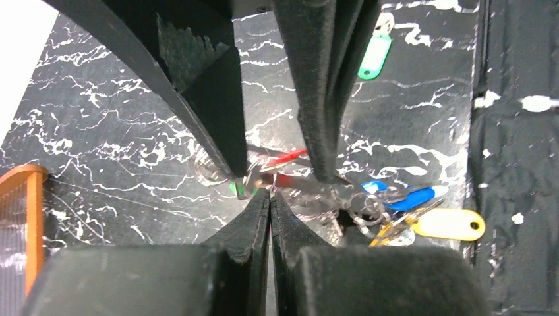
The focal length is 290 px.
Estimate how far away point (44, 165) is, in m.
0.44
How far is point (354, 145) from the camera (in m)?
0.26
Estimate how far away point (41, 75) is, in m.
0.52
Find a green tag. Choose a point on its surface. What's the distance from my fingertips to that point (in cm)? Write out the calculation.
Where the fingertips would meet: pixel (269, 194), depth: about 14.9 cm
Green tag: pixel (381, 41), depth: about 27.3 cm
Ahead = object depth - fingertip depth = 27.3 - 14.9 = 12.4 cm
Right of the fingertips: about 10.6 cm
Down from the fingertips: about -13.3 cm
Straight-line distance = sqrt(ahead^2 + right^2 + down^2) = sqrt(12.4^2 + 10.6^2 + (-13.3)^2) = 21.0 cm
